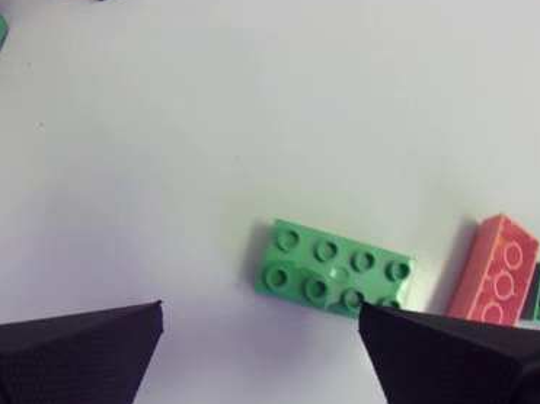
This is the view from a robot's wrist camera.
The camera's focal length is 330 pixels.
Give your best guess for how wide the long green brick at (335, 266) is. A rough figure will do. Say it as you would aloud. three centimetres
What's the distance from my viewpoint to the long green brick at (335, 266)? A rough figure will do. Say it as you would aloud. thirteen centimetres
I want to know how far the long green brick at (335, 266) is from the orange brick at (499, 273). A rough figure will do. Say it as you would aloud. eight centimetres
